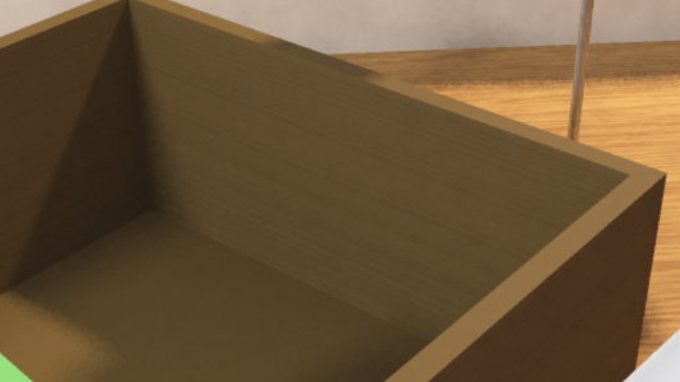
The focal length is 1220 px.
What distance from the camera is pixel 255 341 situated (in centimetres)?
77.4

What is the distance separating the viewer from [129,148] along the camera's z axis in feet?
2.85

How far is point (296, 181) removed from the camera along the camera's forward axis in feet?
2.59

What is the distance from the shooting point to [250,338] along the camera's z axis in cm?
77.7

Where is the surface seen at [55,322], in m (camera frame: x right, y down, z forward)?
(-0.184, 0.085, 0.793)

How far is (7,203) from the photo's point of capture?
798mm

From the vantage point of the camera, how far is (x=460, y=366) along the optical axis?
0.50 m

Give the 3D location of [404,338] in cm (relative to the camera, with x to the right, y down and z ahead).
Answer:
(4.1, 9.4, 77.6)

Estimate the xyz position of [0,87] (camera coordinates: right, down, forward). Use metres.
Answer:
(-0.209, -0.064, 0.764)

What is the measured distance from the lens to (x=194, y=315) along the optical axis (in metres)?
0.80

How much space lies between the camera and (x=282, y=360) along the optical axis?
0.76m

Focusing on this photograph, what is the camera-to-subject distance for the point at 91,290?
2.699 feet
